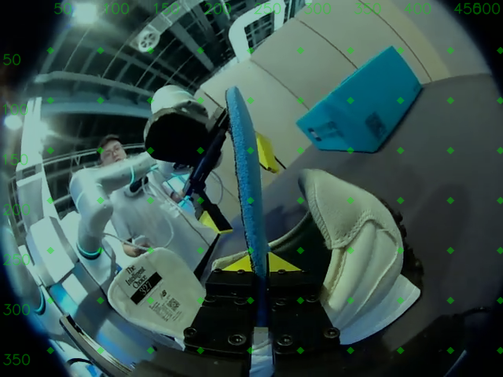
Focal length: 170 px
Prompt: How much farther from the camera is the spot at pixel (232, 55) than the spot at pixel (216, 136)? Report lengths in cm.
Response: 409.2 centimeters.

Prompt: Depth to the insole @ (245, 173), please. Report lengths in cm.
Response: 8.6 centimeters.

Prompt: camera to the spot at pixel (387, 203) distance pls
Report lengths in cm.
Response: 16.2 centimeters.

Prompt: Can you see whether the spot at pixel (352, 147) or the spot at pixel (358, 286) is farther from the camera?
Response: The spot at pixel (352, 147).

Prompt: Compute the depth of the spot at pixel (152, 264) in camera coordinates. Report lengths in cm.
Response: 10.8 centimeters.

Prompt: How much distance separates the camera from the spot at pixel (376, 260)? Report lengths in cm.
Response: 7.0 centimeters.

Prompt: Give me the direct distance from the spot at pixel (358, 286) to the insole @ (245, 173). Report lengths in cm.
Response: 9.0 centimeters.

